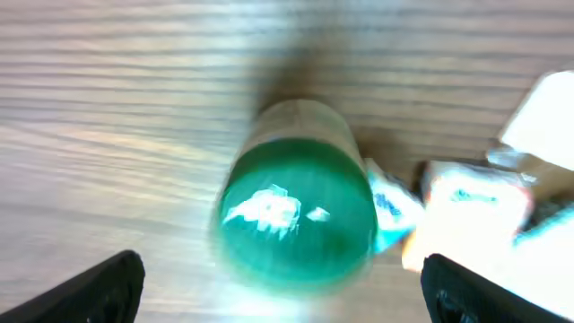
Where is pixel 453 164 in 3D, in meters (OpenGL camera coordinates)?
(0.105, -0.003, -0.180)

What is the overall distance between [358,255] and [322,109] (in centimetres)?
8.5

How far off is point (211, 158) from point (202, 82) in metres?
0.053

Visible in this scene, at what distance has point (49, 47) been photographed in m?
0.181

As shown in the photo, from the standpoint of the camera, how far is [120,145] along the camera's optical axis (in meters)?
0.208

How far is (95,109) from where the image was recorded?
0.646 feet

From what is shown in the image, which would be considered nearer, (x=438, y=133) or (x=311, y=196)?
(x=311, y=196)

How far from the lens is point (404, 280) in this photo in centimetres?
24.1

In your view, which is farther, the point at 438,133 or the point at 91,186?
the point at 91,186

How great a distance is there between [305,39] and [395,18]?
0.050 meters

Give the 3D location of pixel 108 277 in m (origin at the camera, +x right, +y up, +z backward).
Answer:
(-0.047, -0.031, -0.077)

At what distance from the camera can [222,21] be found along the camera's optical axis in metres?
0.165

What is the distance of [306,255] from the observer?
0.125 m

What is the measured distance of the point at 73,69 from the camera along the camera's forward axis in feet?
0.610

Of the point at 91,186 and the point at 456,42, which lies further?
the point at 91,186

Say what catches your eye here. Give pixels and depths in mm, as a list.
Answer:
- teal packet [390, 206]: 176 mm
- blurred green lid [296, 211]: 114 mm
- orange packet [466, 220]: 173 mm

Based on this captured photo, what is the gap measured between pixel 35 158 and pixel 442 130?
0.960ft

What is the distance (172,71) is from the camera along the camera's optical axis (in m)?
0.181
